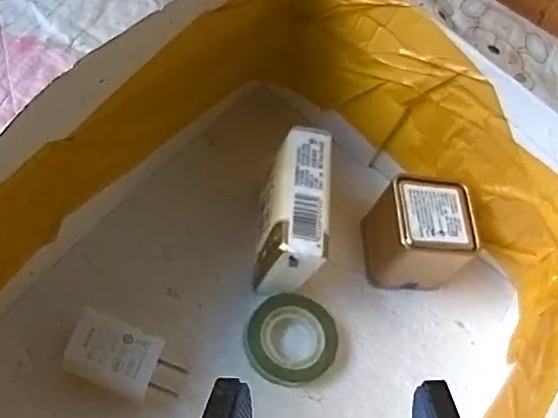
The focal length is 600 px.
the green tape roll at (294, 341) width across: 0.048 meters
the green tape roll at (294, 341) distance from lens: 0.306 meters
